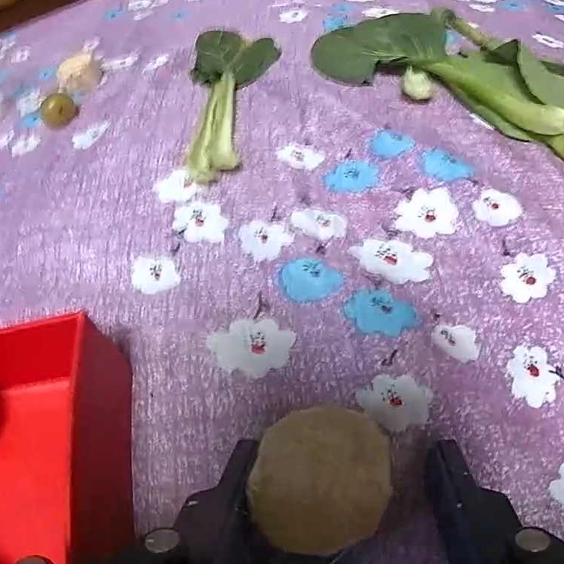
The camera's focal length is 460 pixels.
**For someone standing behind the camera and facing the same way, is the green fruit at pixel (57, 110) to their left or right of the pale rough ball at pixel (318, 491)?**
left

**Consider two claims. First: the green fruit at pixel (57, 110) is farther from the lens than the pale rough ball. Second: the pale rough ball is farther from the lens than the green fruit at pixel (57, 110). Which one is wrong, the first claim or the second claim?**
the second claim

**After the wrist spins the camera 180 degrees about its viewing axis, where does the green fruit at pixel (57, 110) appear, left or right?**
right

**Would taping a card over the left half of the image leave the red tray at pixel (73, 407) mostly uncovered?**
no

